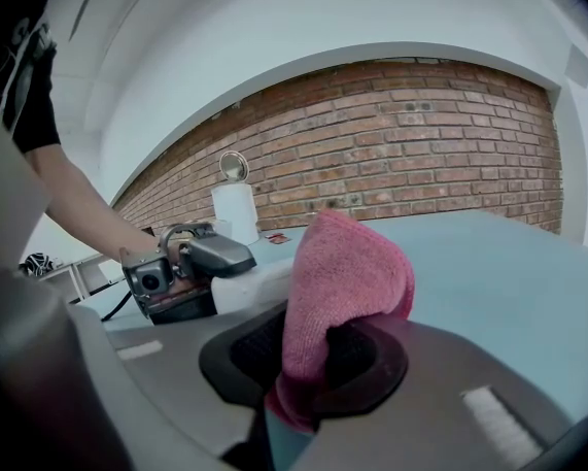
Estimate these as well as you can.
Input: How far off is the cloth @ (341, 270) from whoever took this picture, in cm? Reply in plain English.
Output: Measured from the camera, the cloth @ (341, 270) is 8.7 centimetres away.
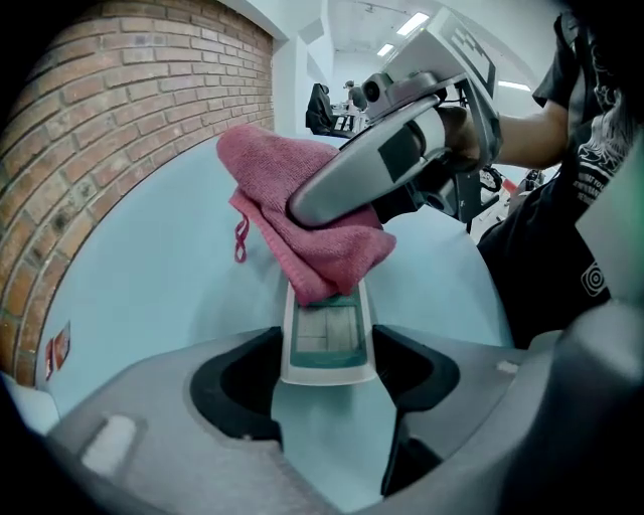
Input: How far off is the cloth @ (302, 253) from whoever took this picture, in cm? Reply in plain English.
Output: Measured from the camera, the cloth @ (302, 253) is 10.5 centimetres away.
